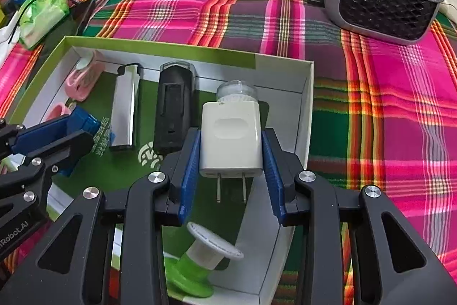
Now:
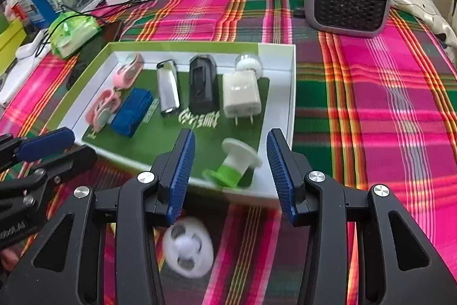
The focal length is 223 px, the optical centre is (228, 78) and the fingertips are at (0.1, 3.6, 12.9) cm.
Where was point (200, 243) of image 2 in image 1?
out of view
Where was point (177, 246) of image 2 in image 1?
out of view
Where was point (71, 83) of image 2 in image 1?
[27, 86]
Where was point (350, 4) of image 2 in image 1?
[392, 0]
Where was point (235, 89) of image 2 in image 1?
[222, 137]
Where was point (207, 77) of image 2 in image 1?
[185, 104]
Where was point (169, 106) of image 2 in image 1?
[120, 141]
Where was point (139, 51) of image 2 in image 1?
[98, 49]
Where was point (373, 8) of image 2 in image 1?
[421, 11]
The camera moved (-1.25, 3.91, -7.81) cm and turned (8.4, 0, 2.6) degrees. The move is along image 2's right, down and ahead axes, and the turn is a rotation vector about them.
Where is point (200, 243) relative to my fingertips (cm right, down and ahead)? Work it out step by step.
Match in image 1: out of view, so can't triangulate
Estimated depth ≈ 11.1 cm
Right of the camera ≈ -1.8 cm
Down from the camera ≈ 10.3 cm
Offset = (right, down, depth) - fingertips = (-1.8, 10.3, 11.1) - (0.1, 3.6, 12.9) = (-1.9, 6.7, -1.8) cm
If I closed now, would that point be between the fingertips? no
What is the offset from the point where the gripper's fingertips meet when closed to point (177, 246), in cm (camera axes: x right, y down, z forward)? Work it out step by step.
Match in image 1: out of view, so can't triangulate
Estimated depth ≈ 11.0 cm
Right of the camera ≈ -3.3 cm
Down from the camera ≈ 10.8 cm
Offset = (right, down, depth) - fingertips = (-3.3, 10.8, 11.0) - (0.1, 3.6, 12.9) = (-3.4, 7.2, -1.9) cm
If I closed now, would that point be between the fingertips? no
